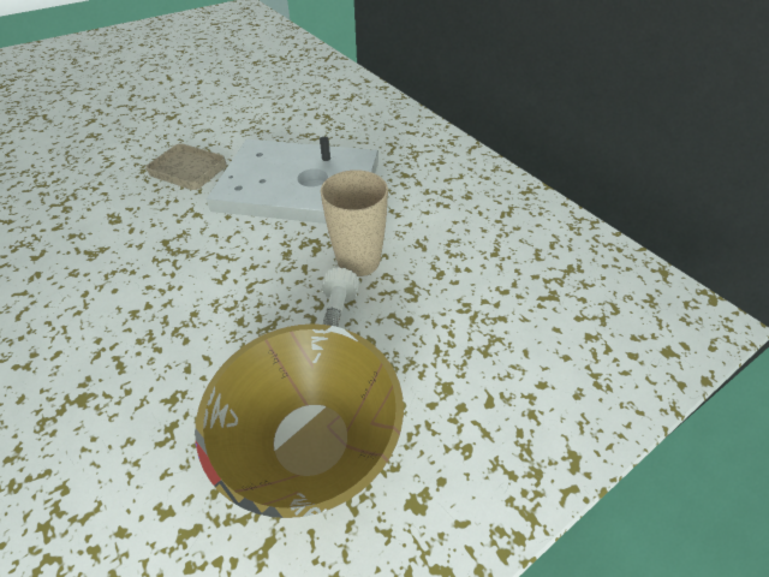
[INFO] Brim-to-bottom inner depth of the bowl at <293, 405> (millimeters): 45 millimeters
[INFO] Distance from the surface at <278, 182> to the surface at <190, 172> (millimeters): 111 millimeters
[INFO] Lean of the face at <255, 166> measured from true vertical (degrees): 90°
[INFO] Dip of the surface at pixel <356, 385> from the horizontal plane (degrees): 55°
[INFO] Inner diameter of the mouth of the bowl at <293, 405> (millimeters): 108 millimeters
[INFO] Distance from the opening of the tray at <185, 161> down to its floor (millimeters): 8 millimeters
